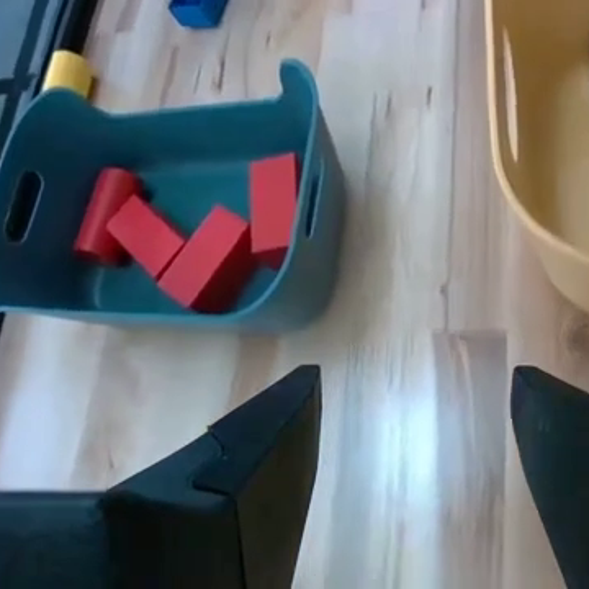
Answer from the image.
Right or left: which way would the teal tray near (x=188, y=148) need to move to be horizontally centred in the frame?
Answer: right
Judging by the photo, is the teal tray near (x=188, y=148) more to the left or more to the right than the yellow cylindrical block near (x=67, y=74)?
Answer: right
